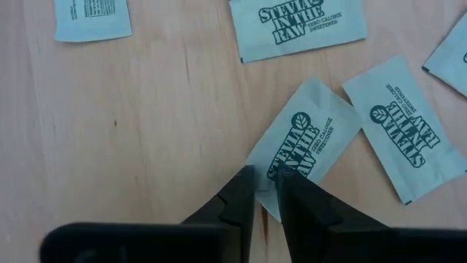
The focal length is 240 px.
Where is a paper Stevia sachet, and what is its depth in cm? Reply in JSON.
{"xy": [309, 135], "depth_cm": 8.8}
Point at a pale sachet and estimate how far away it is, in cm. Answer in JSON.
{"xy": [422, 161], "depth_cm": 8.8}
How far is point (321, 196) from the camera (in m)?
0.07
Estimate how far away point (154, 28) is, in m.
0.09
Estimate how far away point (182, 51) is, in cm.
8.9
